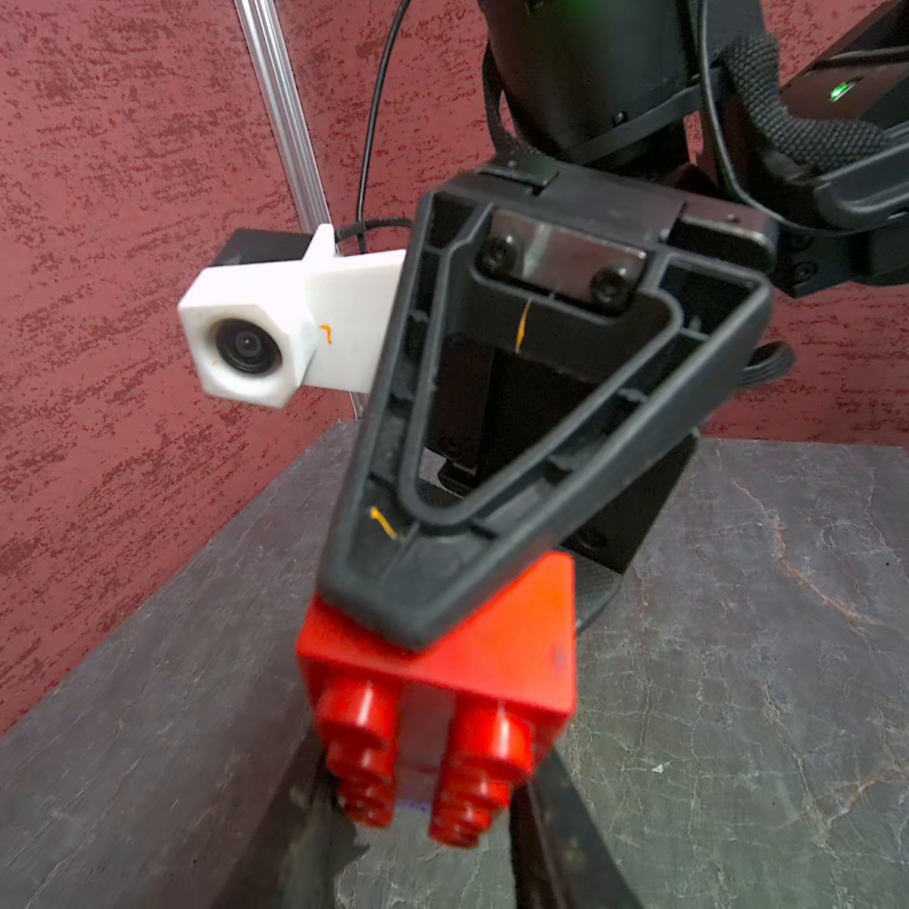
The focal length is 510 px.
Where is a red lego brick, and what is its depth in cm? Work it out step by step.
Location: (442, 724)
Opposite edges: (320, 735), (575, 689)
Size in the image = √((575 - 320)² + (735 - 689)²) = 259 px
Physical size ≈ 3.0 cm
Distance from the camera = focal length × physical size / size in the image = 510 × 3.0 / 259 = 5.9 cm
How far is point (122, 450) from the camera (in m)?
0.534
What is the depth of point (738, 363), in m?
0.083
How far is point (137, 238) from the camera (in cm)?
53.3
